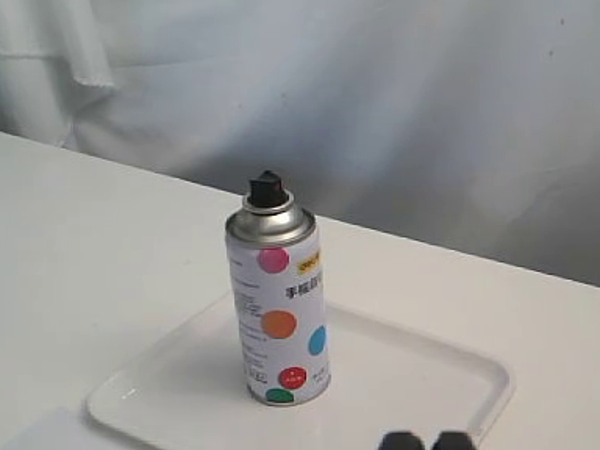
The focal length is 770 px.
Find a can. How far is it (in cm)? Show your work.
Location: (272, 239)
Edges: (234, 294), (323, 281)
Apparent size = sqrt((323 - 234)**2 + (294 - 281)**2) = 90 px
Actual size ~ 5.6 cm
Depth = focal length * actual size / apparent size = 770 * 5.6 / 90 = 47.9 cm
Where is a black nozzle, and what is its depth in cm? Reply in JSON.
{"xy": [269, 194], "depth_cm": 46.5}
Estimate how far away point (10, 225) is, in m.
0.748
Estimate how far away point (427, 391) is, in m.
0.564
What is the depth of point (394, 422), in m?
0.534
